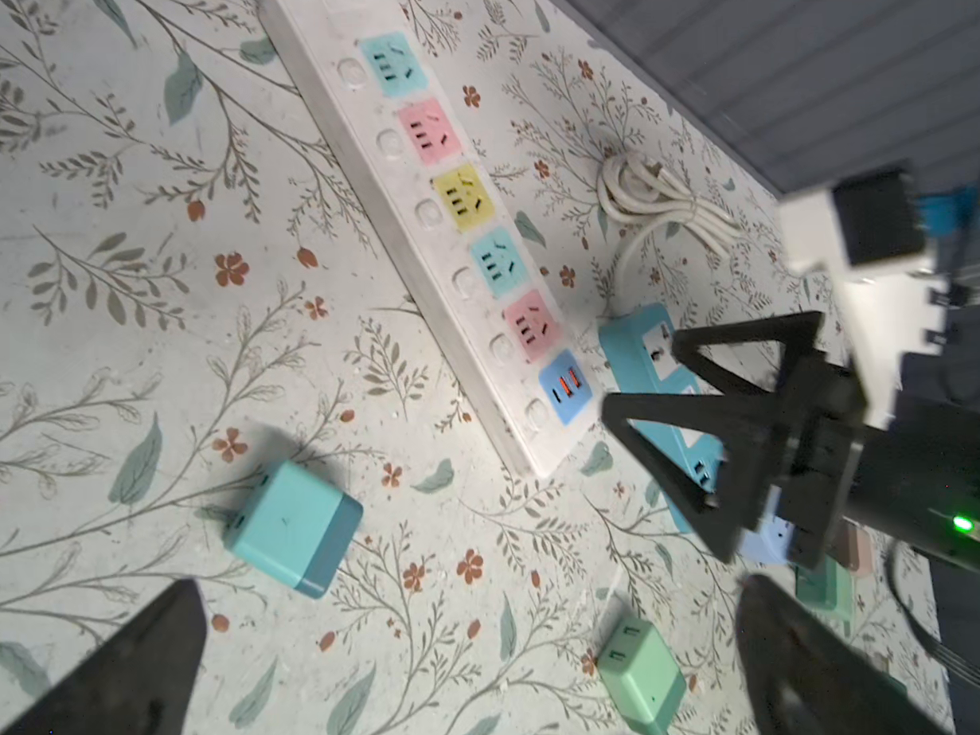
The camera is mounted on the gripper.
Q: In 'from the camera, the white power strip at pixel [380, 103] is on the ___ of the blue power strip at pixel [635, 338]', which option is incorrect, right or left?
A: right
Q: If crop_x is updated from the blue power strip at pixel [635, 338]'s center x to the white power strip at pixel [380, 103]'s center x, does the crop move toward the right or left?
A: left
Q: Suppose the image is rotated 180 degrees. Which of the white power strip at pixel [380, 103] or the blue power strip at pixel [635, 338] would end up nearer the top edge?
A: the blue power strip
